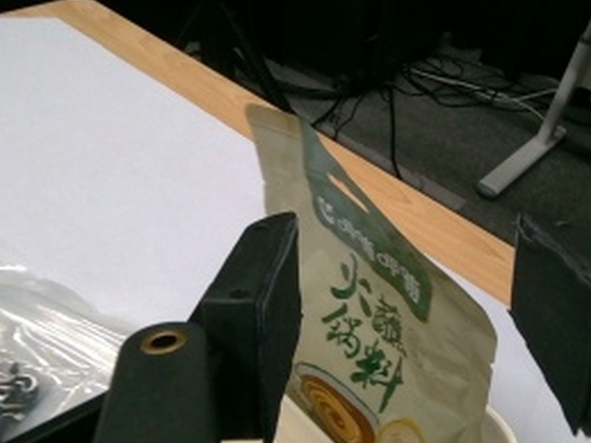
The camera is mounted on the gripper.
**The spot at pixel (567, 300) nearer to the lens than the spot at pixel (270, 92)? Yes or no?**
Yes.

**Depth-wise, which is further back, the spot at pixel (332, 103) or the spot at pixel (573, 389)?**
The spot at pixel (332, 103).

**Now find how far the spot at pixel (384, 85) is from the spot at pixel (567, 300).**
Approximately 182.9 cm.

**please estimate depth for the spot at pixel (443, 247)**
Approximately 39.9 cm.

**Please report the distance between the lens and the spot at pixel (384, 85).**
Approximately 180.5 cm.

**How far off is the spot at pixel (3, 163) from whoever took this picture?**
Approximately 42.4 cm.

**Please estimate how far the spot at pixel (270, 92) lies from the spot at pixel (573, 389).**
Approximately 160.7 cm.

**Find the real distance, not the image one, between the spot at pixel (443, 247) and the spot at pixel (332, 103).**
Approximately 141.6 cm.

